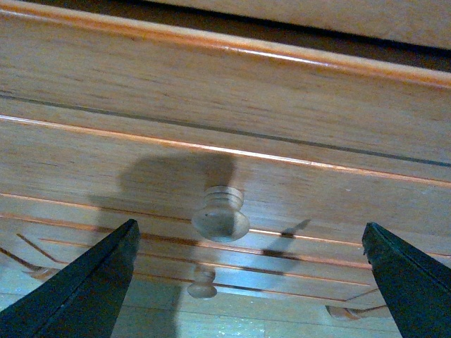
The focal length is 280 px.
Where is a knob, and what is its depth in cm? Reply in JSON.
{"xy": [220, 222], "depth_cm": 11.2}
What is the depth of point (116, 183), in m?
0.125
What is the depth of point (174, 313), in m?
0.392
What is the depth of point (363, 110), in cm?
7.8
